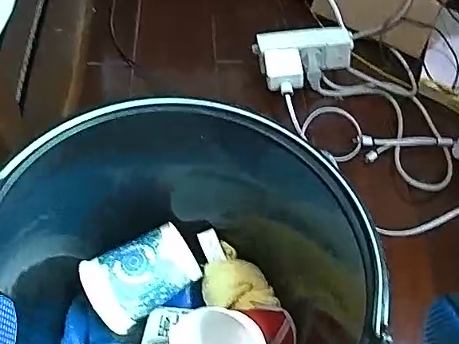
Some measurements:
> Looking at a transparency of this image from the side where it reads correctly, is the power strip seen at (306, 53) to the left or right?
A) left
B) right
B
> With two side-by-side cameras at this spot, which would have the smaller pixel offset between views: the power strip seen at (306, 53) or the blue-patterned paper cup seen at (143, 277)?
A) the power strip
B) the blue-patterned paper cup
A
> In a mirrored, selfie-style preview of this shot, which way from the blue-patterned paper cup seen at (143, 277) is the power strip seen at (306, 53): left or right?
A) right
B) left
B
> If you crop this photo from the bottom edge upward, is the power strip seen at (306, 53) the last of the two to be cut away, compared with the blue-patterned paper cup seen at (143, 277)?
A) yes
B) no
A
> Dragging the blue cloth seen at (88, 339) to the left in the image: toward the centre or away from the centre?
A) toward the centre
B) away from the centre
B
